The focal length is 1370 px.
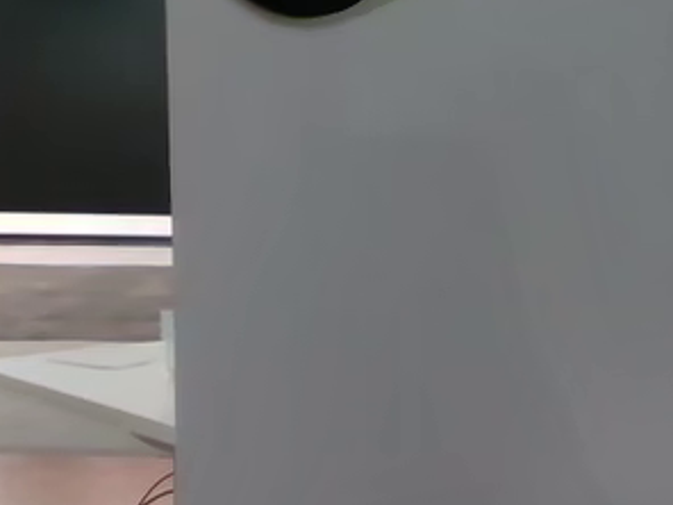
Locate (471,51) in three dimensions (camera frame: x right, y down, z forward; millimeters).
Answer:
(71, -106, 720)

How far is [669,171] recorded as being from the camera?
706mm

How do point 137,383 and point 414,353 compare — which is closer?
point 414,353

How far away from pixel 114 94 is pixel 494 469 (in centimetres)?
382.6

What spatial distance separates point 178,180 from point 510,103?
0.606 feet

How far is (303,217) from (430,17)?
0.127 m

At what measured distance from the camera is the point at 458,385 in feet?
2.438

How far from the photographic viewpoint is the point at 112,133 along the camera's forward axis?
14.628 ft

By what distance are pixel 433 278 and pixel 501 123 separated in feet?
0.298

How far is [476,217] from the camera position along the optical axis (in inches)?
28.74

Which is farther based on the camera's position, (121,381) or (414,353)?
(121,381)

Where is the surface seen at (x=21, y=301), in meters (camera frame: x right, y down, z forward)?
(-0.955, 0.151, 4.378)

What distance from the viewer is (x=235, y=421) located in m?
0.772

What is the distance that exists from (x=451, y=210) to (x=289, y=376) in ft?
0.422

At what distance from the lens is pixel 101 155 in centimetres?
447.7

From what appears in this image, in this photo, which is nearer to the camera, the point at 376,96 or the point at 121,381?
the point at 376,96

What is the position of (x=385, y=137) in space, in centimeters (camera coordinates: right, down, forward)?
(2.6, -6.1, 73.4)

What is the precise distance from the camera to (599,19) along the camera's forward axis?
2.311 ft

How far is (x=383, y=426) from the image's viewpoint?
75.4cm

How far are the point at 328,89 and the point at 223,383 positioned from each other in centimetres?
17.2

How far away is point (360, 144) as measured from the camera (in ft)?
2.421
